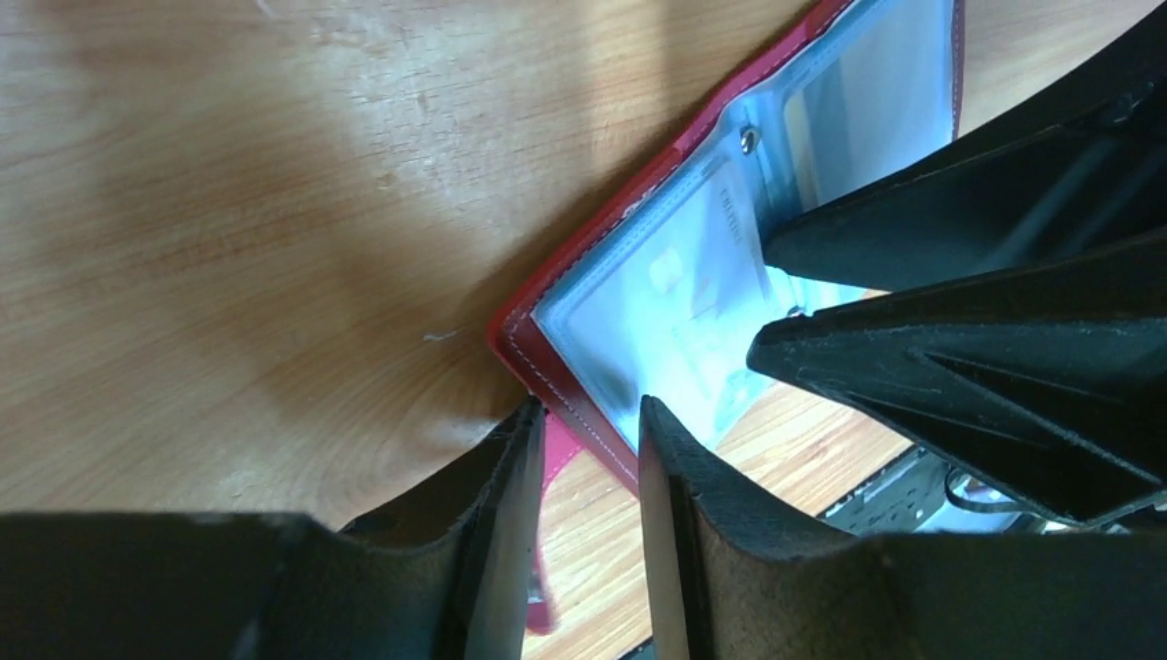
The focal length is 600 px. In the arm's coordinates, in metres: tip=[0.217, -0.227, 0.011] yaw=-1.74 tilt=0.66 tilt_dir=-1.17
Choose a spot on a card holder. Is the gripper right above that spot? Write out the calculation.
Card holder: at (633, 319)
Where the gripper would land: (588, 405)
Error right in the picture ≈ 0.013 m
Error up in the picture ≈ 0.021 m
Picture right, in the arm's axes = (cos(yaw), sin(yaw)) = (cos(-1.74), sin(-1.74)) = (-0.168, -0.986)
Picture up, in the arm's axes = (-sin(yaw), cos(yaw)) = (0.986, -0.168)
Move = error right × picture right + error up × picture up = 0.013 × (-0.168, -0.986) + 0.021 × (0.986, -0.168) = (0.019, -0.016) m
Goal = tip + move = (0.217, -0.227) + (0.019, -0.016) = (0.236, -0.243) m
Length of the move = √(0.019² + (-0.016)²) = 0.025 m
Lined up (within 0.02 m)? 0.025 ≥ 0.02, so no
